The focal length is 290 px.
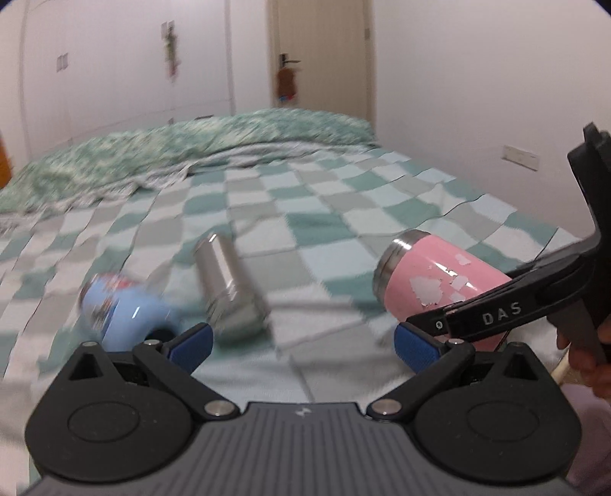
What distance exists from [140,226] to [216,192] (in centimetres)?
21.1

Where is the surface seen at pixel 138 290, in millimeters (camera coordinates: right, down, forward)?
(-162, 35, 240)

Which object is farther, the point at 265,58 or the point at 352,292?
the point at 265,58

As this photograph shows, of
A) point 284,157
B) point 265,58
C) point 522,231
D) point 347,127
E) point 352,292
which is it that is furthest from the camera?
point 265,58

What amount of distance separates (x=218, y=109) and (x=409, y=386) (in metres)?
2.161

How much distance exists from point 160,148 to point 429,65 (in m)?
1.807

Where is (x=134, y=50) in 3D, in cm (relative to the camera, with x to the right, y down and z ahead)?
(-120.4, -143.0, 134.2)

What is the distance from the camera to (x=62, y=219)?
590mm

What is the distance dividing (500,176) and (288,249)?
1.559 m

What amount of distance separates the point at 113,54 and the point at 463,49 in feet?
7.693

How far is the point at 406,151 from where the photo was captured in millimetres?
2079

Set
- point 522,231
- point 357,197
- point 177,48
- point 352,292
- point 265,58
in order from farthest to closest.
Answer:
1. point 265,58
2. point 177,48
3. point 357,197
4. point 522,231
5. point 352,292

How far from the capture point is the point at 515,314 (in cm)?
11.0

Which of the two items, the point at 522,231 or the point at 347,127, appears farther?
the point at 347,127

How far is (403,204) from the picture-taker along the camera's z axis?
0.573 metres

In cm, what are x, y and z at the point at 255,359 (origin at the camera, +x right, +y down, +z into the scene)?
(-4.5, 9.4, 24.0)

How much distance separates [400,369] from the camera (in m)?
0.236

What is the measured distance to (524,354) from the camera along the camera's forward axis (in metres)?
0.072

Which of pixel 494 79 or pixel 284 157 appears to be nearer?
pixel 284 157

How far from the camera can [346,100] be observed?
2.114 meters

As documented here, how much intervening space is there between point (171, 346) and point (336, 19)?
254.9cm

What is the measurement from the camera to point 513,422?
0.146 feet

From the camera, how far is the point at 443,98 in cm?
155.9
